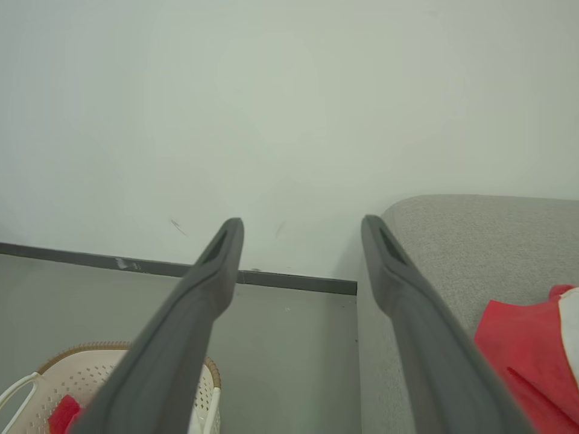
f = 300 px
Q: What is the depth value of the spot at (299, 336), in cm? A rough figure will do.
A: about 65 cm
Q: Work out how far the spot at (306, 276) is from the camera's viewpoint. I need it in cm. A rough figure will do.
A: about 73 cm
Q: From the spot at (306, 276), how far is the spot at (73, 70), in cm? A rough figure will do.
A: about 64 cm
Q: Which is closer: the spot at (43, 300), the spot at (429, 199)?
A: the spot at (429, 199)
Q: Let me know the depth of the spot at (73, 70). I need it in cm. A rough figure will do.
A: about 54 cm
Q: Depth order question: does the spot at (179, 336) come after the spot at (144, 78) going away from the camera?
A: no
